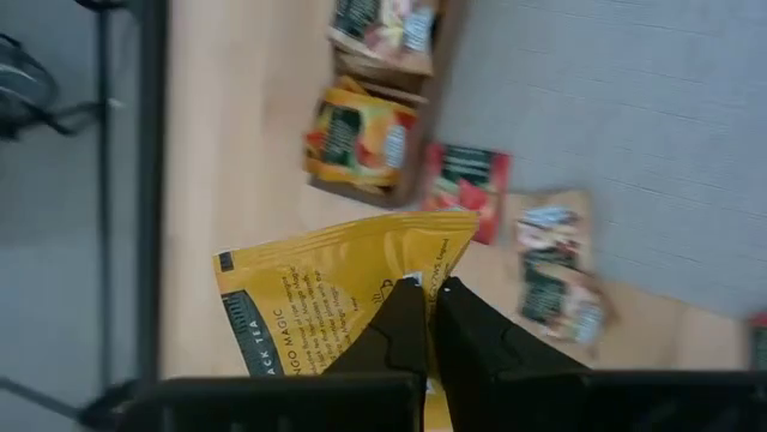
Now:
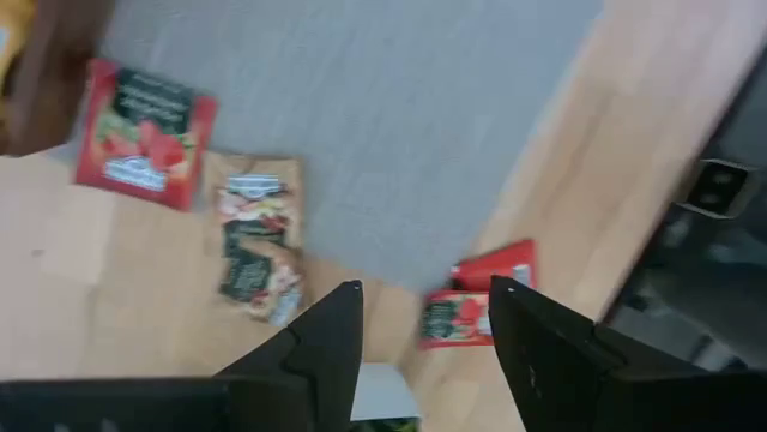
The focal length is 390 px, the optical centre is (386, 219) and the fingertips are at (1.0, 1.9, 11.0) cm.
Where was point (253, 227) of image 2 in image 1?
[548, 253]
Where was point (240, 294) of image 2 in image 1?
[538, 316]
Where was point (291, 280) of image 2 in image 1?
[589, 302]
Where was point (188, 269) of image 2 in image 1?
[493, 294]
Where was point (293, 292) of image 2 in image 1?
[593, 313]
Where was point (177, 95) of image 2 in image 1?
[483, 156]
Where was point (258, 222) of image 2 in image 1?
[552, 248]
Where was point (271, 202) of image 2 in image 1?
[563, 229]
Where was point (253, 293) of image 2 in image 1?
[551, 315]
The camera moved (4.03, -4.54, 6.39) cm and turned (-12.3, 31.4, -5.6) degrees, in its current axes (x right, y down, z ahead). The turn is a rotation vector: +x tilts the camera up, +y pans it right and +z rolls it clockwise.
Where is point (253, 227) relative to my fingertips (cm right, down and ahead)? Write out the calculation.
Match in image 1: (548, 253)
Lens distortion: small
Without the rotation = (548, 253) rotated by (12.3, -31.4, 5.6) degrees = (325, 172)
Disparity in x = 325 - 253 = 72 px
Pixels from centre = 325 - 386 = -61 px
Depth = (focal length * move right - pixels from centre * move ahead) / disparity = (390 * 4.03 - (-61) * 6.39) / 72 = (1571.7 - (-389.79)) / 72 = 1961.49 / 72 = 27.2 cm
Right of the camera = (x - centre x) * depth / focal length = (253 - 386) * 27.2 / 390 = -9.3 cm
Down from the camera = (y - centre y) * depth / focal length = (227 - 219) * 27.2 / 390 = 0.6 cm
Offset = (right, down, depth) - fingertips = (-9.3, 0.6, 27.2) - (1.0, 1.9, 11.0) = (-10.3, -1.3, 16.2) cm
Between the fingers? no
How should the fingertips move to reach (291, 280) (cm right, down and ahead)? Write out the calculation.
Match in image 1: (589, 302)
Lens distortion: small
Without the rotation = (589, 302) rotated by (12.3, -31.4, 5.6) degrees = (353, 218)
Disparity in x = 353 - 291 = 62 px
Pixels from centre = 353 - 386 = -33 px
Depth = (focal length * move right - pixels from centre * move ahead) / disparity = (390 * 4.03 - (-33) * 6.39) / 62 = (1571.7 - (-210.87)) / 62 = 1782.57 / 62 = 28.8 cm
Right of the camera = (x - centre x) * depth / focal length = (291 - 386) * 28.8 / 390 = -7.0 cm
Down from the camera = (y - centre y) * depth / focal length = (280 - 219) * 28.8 / 390 = 4.5 cm
Offset = (right, down, depth) - fingertips = (-7.0, 4.5, 28.8) - (1.0, 1.9, 11.0) = (-8.0, 2.6, 17.8) cm
Between the fingers? no
